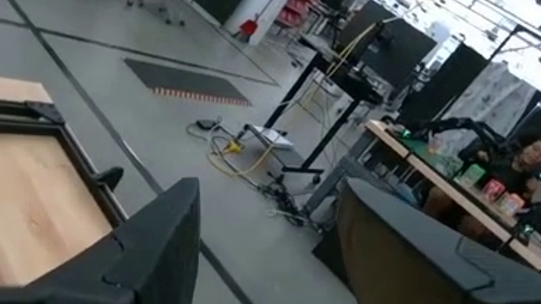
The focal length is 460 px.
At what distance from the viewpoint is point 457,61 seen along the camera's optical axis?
3.653 metres

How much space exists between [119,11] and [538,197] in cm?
407.8

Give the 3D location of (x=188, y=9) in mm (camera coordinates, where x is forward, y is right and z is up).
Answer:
(5668, -1065, 1841)

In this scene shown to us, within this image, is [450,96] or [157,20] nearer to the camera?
[450,96]

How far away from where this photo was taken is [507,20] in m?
5.219

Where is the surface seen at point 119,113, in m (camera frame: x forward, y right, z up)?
(2.910, -1.001, 0.256)

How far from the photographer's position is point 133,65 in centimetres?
366.5

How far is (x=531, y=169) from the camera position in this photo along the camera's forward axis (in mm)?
2848

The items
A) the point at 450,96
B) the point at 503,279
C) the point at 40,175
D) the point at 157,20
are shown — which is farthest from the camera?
the point at 157,20

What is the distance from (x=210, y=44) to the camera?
5435mm

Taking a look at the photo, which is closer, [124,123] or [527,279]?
[527,279]

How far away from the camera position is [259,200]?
3.156 metres

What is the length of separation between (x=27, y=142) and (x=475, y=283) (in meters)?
0.819

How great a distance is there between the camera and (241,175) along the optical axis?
3303 millimetres

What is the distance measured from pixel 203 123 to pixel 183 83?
0.629 meters

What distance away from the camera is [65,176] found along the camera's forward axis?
0.748 meters

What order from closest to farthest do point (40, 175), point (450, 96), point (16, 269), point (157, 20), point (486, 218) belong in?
point (16, 269), point (40, 175), point (486, 218), point (450, 96), point (157, 20)

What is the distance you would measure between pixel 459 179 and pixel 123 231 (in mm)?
2888

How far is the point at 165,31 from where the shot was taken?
4991 millimetres

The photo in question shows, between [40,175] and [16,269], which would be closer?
[16,269]

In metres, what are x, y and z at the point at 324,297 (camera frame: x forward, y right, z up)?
(2.674, 0.298, -0.821)

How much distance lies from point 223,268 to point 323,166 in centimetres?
189.3

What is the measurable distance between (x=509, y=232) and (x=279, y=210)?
138.5 centimetres
